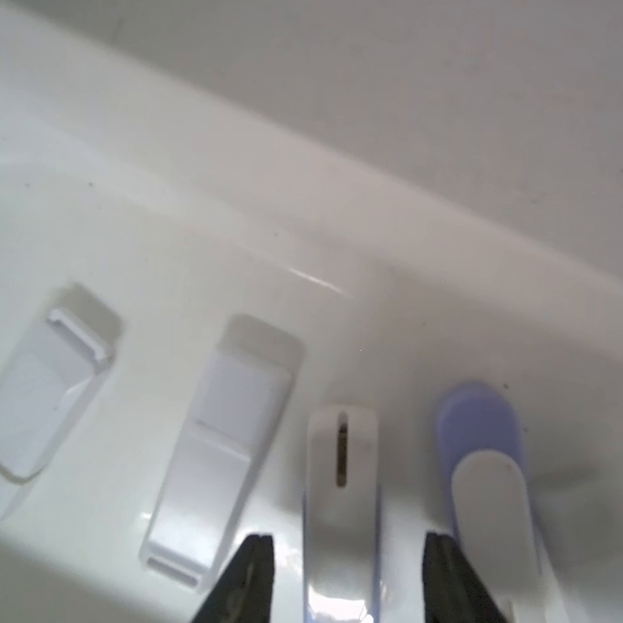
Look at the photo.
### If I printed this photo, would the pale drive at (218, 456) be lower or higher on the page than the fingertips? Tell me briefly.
The pale drive at (218, 456) is higher in the photo.

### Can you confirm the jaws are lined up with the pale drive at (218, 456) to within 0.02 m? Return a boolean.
False

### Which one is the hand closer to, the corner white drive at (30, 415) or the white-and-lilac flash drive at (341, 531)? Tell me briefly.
closer: the white-and-lilac flash drive

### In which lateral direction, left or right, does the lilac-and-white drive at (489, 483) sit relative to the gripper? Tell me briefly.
Right, I think.

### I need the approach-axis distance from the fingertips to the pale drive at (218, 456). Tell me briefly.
Still 0.019 m.

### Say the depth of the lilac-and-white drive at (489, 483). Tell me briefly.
Somewhere near 0.095 m.

